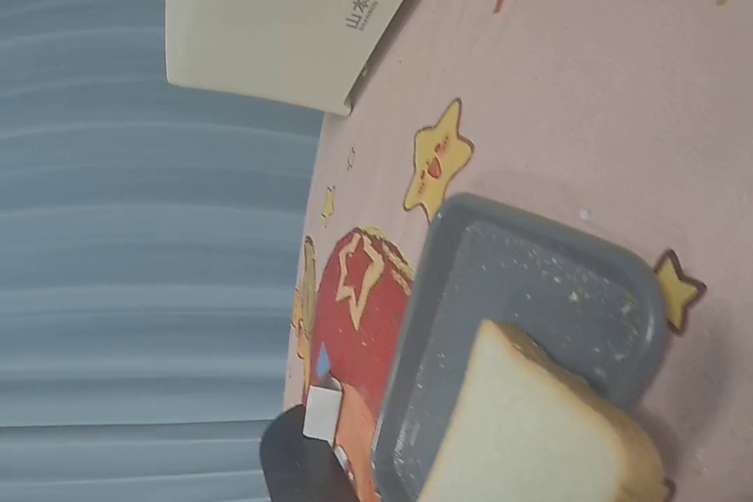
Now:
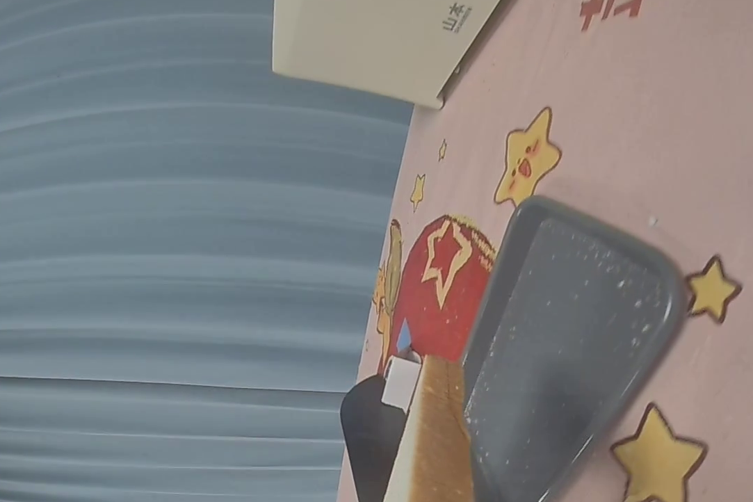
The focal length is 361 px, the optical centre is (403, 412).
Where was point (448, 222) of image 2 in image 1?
[359, 235]
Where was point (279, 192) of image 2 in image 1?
[192, 215]
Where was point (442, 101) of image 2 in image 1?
[350, 106]
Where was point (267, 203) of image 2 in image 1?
[180, 227]
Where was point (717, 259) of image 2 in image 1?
[671, 255]
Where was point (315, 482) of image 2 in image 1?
out of view
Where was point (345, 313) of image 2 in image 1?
[268, 337]
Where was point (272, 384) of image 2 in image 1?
[198, 417]
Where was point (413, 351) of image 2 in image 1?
[332, 377]
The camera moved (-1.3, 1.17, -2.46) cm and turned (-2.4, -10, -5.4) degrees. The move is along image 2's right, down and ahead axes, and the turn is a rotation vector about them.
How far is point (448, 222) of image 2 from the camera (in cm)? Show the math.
In image 1: (359, 235)
Lens distortion: too large to triangulate
Depth ≈ 26.7 cm
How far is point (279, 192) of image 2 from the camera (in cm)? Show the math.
In image 1: (192, 215)
Lens distortion: too large to triangulate
Depth ≈ 78.5 cm
